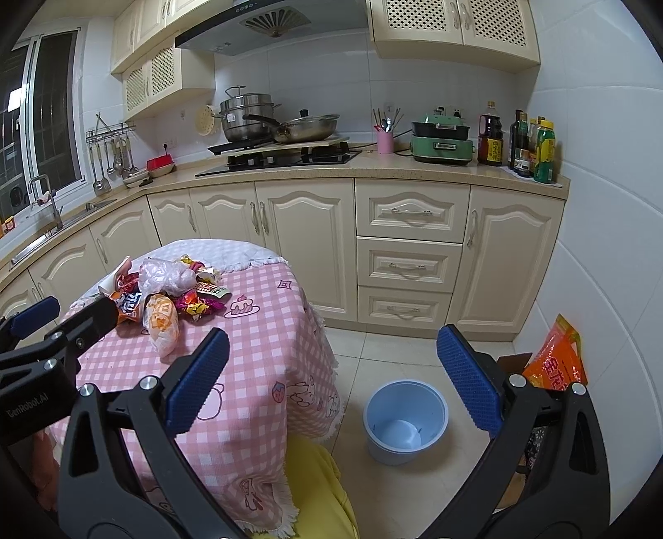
The L-shaped beige counter at 414,168 sits 80.8 cm from the camera.
The distance between the lens and the bin at 404,418 is 77.0 cm.
The difference in camera distance, point 319,246 minus point 286,377, is 76.2 cm.
The distance from the camera to point 315,343 is 38.4 cm.
The image puts point 286,63 at a depth of 115.6 cm.
Measured point to point, the bin at 404,418 and the L-shaped beige counter at 414,168 are 89.0 cm apart.
